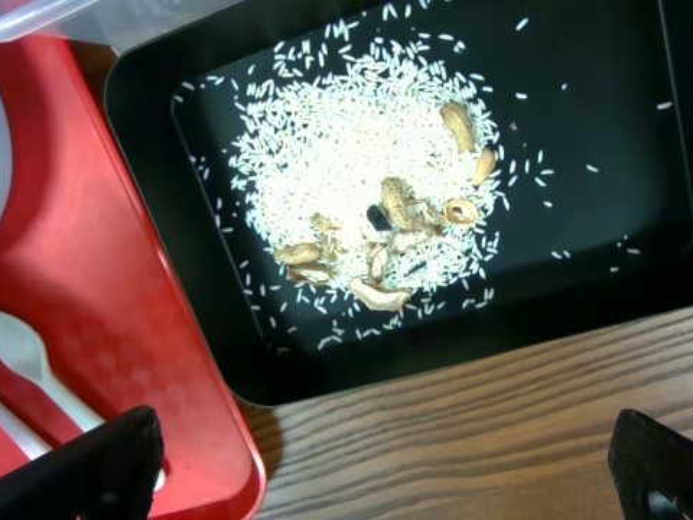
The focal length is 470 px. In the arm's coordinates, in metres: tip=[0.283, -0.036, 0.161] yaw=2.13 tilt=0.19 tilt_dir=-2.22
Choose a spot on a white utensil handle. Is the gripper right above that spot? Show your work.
White utensil handle: at (29, 441)
Going straight down, the gripper lands at: (407, 249)
Gap right in the picture ≈ -0.254 m
Gap up in the picture ≈ -0.142 m
Picture right, in the arm's axes = (cos(yaw), sin(yaw)) = (cos(2.13), sin(2.13)) = (-0.531, 0.848)
Picture up, in the arm's axes = (-sin(yaw), cos(yaw)) = (-0.848, -0.531)
Move = gap right × picture right + gap up × picture up = -0.254 × (-0.531, 0.848) + (-0.142) × (-0.848, -0.531) = (0.255, -0.140) m
Target = tip + move = (0.283, -0.036) + (0.255, -0.140) = (0.538, -0.176) m
Distance to move = √(0.255² + (-0.140)²) = 0.291 m
Lined up (within 0.02 m)? 0.291 ≥ 0.02, so no
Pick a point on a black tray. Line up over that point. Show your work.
Black tray: at (670, 202)
Going straight down, the gripper lands at: (407, 249)
Gap right in the picture ≈ 0.134 m
Gap up in the picture ≈ 0.028 m
Picture right, in the arm's axes = (cos(yaw), sin(yaw)) = (cos(2.13), sin(2.13)) = (-0.531, 0.848)
Picture up, in the arm's axes = (-sin(yaw), cos(yaw)) = (-0.848, -0.531)
Move = gap right × picture right + gap up × picture up = 0.134 × (-0.531, 0.848) + 0.028 × (-0.848, -0.531) = (-0.095, 0.099) m
Target = tip + move = (0.283, -0.036) + (-0.095, 0.099) = (0.188, 0.063) m
Distance to move = √((-0.095)² + 0.099²) = 0.137 m
Already lined up (within 0.02 m)? 0.137 ≥ 0.02, so no
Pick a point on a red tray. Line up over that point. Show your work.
Red tray: at (67, 267)
Going straight down, the gripper lands at: (407, 249)
Gap right in the picture ≈ -0.206 m
Gap up in the picture ≈ -0.018 m
Picture right, in the arm's axes = (cos(yaw), sin(yaw)) = (cos(2.13), sin(2.13)) = (-0.531, 0.848)
Picture up, in the arm's axes = (-sin(yaw), cos(yaw)) = (-0.848, -0.531)
Move = gap right × picture right + gap up × picture up = -0.206 × (-0.531, 0.848) + (-0.018) × (-0.848, -0.531) = (0.125, -0.165) m
Target = tip + move = (0.283, -0.036) + (0.125, -0.165) = (0.408, -0.201) m
Distance to move = √(0.125² + (-0.165)²) = 0.207 m
Already lined up (within 0.02 m)? 0.207 ≥ 0.02, so no
